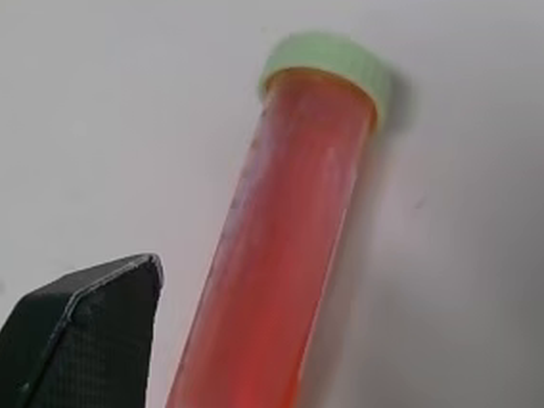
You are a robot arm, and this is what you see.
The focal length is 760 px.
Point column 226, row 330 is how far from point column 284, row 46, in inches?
Approx. 3.0in.
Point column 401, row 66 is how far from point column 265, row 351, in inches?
Approx. 3.7in.
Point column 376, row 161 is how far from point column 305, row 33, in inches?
Approx. 1.5in.
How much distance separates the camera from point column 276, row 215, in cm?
Approx. 17.3cm.
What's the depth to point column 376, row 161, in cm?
Approx. 20.0cm.
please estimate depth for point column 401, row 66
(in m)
Approx. 0.213m.
